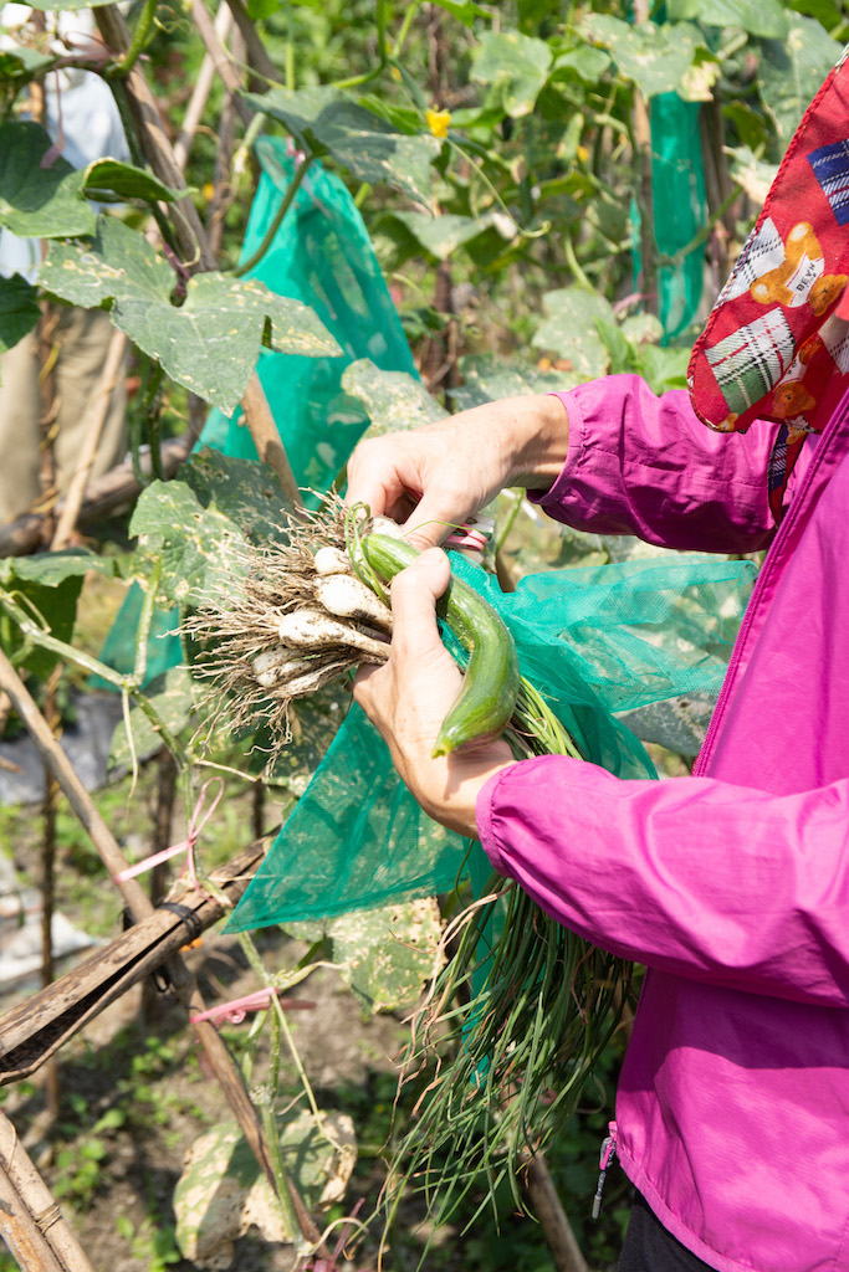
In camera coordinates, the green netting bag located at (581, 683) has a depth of 90.0 cm.
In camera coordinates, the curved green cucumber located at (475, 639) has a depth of 78.9 cm.
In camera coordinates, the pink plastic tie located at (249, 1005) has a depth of 107.3 cm.
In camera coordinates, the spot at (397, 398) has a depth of 109.1 cm.
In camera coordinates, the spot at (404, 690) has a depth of 76.1 cm.
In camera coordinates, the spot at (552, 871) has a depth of 69.8 cm.
